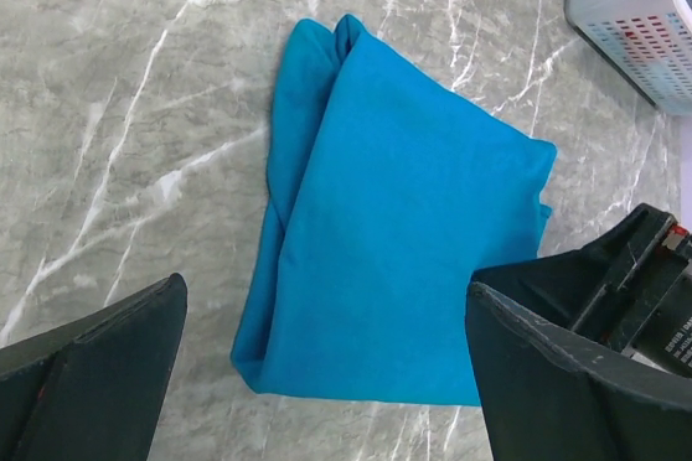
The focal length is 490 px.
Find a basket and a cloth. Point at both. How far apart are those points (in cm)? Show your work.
Basket: pixel (626, 1), depth ≈ 42.0 cm
Cloth: pixel (401, 187), depth ≈ 29.2 cm
Difference across the image ≈ 27.6 cm
Depth difference = 42.0 - 29.2 = 12.8 cm
Distance = √(difference across the image² + depth difference²) = √(27.6² + 12.8²) = 30.4 cm
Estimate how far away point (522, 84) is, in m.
0.424
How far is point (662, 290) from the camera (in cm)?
26.7
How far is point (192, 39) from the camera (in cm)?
23.8
